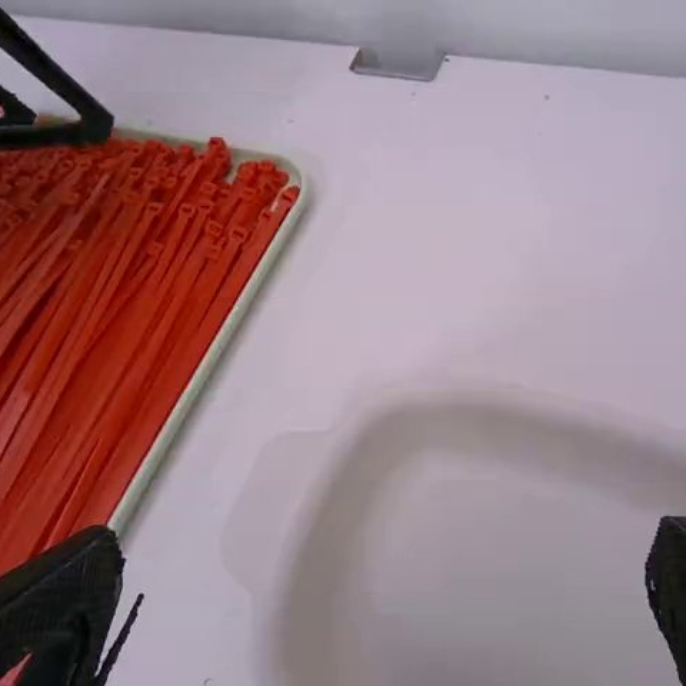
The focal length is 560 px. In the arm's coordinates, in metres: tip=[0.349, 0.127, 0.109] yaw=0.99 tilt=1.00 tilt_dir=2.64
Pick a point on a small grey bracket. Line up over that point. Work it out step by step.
Small grey bracket: at (420, 67)
Spot straight below the gripper: (434, 628)
Gap right in the picture ~ 0.008 m (measured parallel to the ground, though from here the point appears left of the landing spot)
Gap up in the picture ~ 0.361 m
Picture right, in the arm's axes = (cos(yaw), sin(yaw)) = (cos(0.99), sin(0.99)) = (0.549, 0.836)
Picture up, in the arm's axes = (-sin(yaw), cos(yaw)) = (-0.836, 0.549)
Move = gap right * picture right + gap up * picture up = 0.008 * (0.549, 0.836) + 0.361 * (-0.836, 0.549) = (-0.297, 0.205) m
New position = tip + move = (0.349, 0.127) + (-0.297, 0.205) = (0.052, 0.332) m
Distance to move = sqrt((-0.297)**2 + 0.205**2) = 0.361 m
Already lined up (within 0.02 m)? 0.361 >= 0.02, so no
